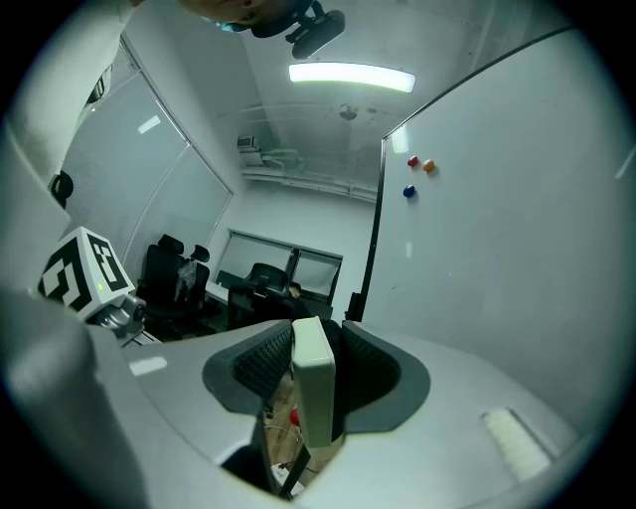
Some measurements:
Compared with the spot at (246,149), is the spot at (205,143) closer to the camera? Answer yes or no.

yes

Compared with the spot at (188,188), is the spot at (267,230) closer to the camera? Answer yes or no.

no

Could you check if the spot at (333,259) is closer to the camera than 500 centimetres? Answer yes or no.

yes

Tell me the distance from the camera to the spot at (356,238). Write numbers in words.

two hundred twenty-eight centimetres

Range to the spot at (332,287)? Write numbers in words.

two hundred twenty-four centimetres

